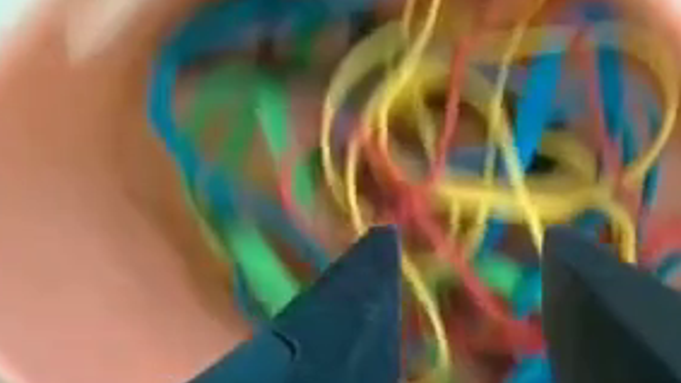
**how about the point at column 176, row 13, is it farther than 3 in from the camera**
Yep.

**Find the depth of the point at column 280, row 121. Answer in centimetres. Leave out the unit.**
19

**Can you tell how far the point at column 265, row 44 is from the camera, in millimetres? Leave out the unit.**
187

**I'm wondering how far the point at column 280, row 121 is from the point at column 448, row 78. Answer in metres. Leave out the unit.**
0.04

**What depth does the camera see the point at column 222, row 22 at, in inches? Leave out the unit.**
7

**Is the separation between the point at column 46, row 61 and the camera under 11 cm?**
Nope.

